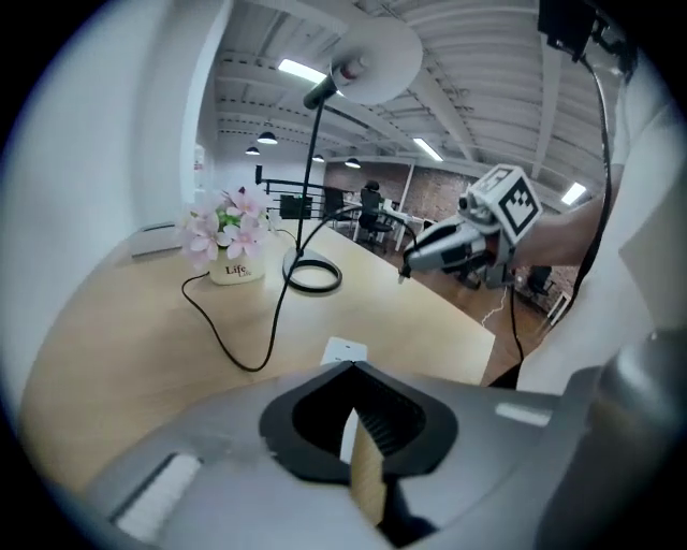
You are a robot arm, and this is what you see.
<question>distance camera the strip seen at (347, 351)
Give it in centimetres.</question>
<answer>around 20.9 cm</answer>
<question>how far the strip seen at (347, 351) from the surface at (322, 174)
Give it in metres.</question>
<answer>around 6.265 m</answer>
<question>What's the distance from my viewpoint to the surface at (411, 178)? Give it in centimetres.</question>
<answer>around 422.8 cm</answer>
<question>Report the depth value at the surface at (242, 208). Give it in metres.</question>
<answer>around 0.220 m</answer>
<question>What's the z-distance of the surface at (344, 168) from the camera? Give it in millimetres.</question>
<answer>around 5059 mm</answer>
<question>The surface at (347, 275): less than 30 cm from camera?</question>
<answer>no</answer>
